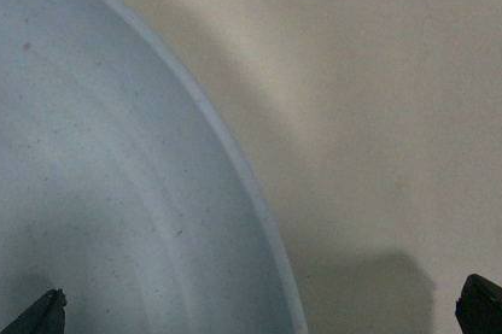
Q: sideways move needed to align with the light blue plate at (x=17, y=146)?
A: Left by 0.052 meters
Q: What's the approach-axis offset to the light blue plate from the fingertips?
A: About 0.027 meters
Q: Would the jaws have to travel up or down in the wrist-cam image to be aimed directly at the light blue plate?
A: Up
